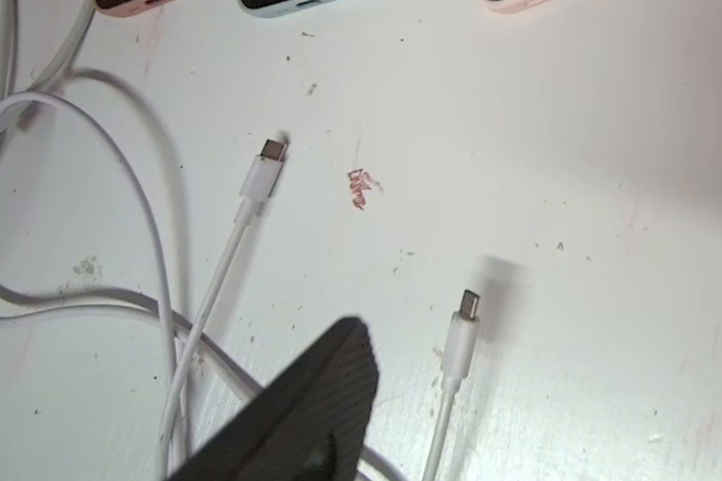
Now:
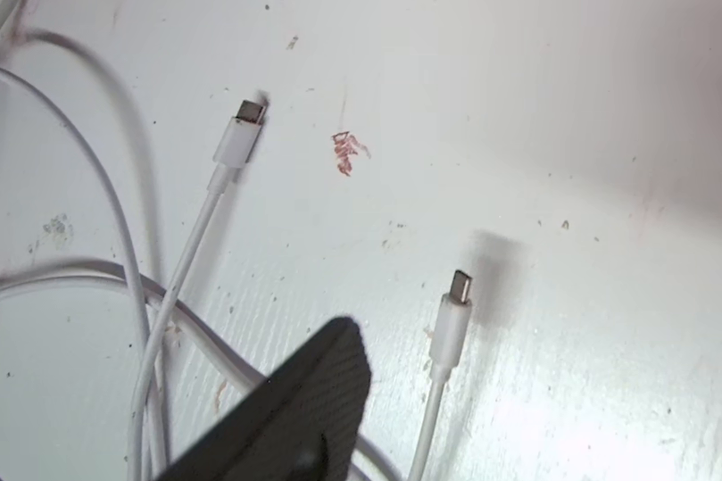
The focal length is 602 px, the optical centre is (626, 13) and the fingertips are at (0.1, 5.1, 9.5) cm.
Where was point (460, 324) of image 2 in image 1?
[468, 338]
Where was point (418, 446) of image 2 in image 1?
[428, 459]
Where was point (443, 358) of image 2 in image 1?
[453, 370]
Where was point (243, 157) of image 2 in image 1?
[266, 191]
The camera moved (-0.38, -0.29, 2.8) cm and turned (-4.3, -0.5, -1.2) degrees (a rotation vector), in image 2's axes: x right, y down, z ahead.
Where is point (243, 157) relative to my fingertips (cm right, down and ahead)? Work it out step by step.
In image 1: (266, 191)
Lens distortion: small
Without the rotation = (266, 191) rotated by (4.3, 0.5, 1.2) degrees = (277, 135)
Shift in x = 277 − 243 = 34 px
Pixels from centre = 277 − 626 = -349 px
Depth = (focal length × move right − pixels from centre × move ahead) / shift = (602 × (-0.38) − (-349) × 2.8) / 34 = (-228.76 − (-977.2)) / 34 = 748.44 / 34 = 22.0 cm
Right of the camera ≈ -14.0 cm
Down from the camera ≈ 4.9 cm
From the fingertips = (right, down, depth) − fingertips = (-14.0, 4.9, 22.0) − (0.1, 5.1, 9.5) = (-14.1, -0.2, 12.5) cm
If I closed now, would that point be between the fingertips? no
